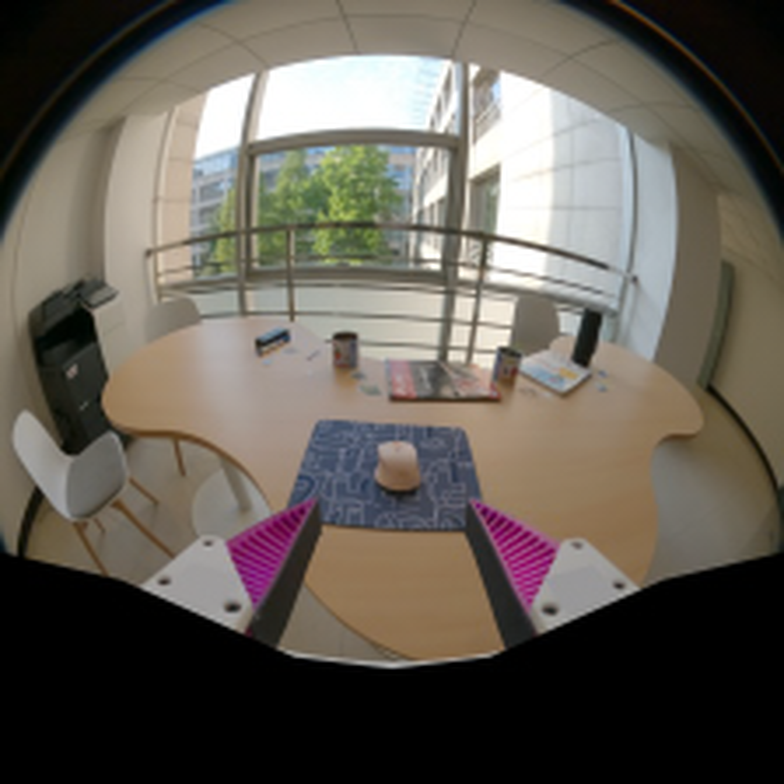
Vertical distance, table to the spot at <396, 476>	1 inch.
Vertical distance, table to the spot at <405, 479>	1 inch.
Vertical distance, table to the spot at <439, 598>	0 inches.
